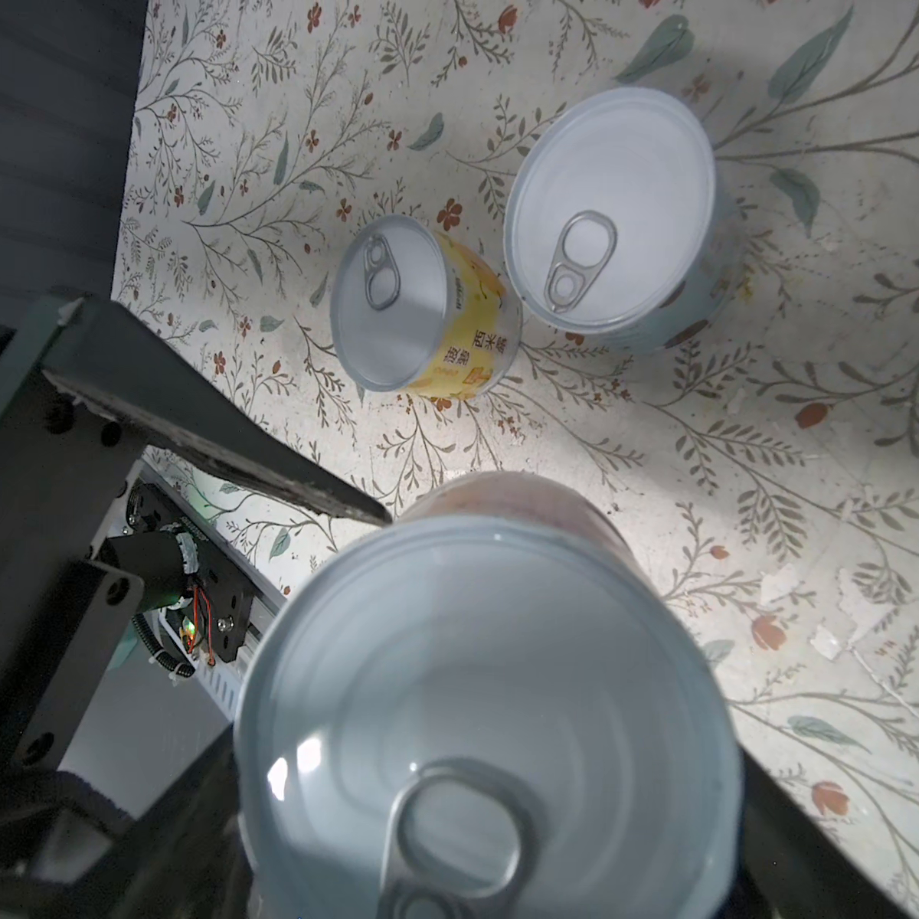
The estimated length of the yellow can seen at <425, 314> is 0.094 m.
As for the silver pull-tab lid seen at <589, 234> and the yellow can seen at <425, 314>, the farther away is the yellow can.
